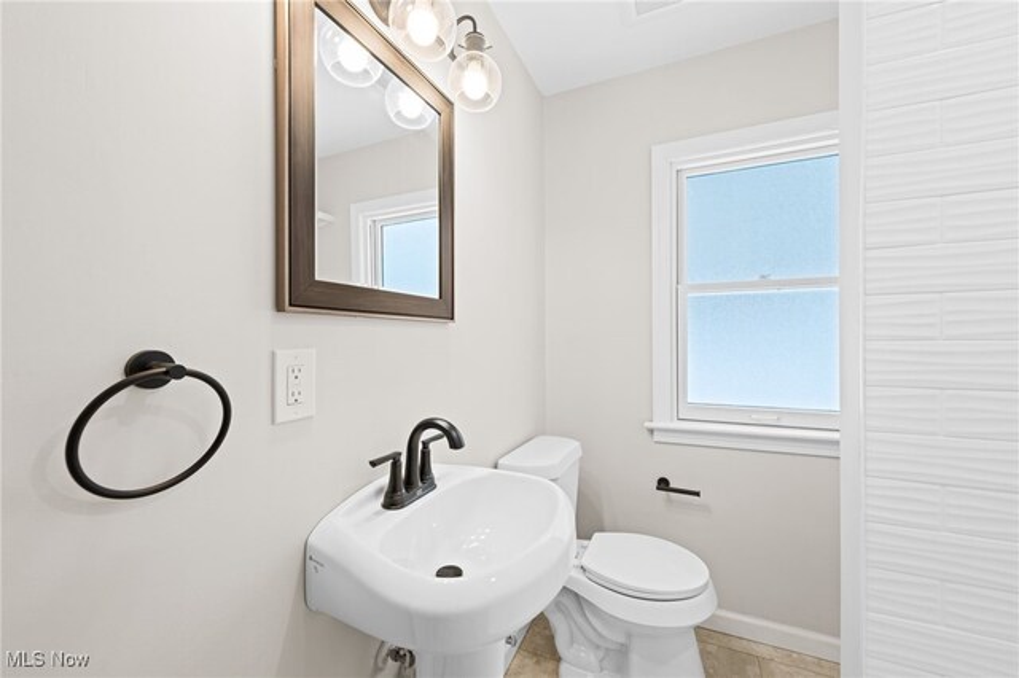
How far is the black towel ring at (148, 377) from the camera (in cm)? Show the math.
Edges: (202, 371), (89, 493)
Physical size ~ 20.5 cm
Size in pixels = sqrt((202 - 89)**2 + (493 - 371)**2) = 166 px
Focal length ~ 440 px
Depth = focal length * physical size / size in pixels = 440 * 20.5 / 166 = 54.3 cm
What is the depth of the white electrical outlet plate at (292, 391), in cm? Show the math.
Edges: (293, 348), (293, 421)
Physical size ~ 12.9 cm
Size in pixels = 421 - 348 = 73 px
Depth = focal length * physical size / size in pixels = 440 * 12.9 / 73 = 77.8 cm
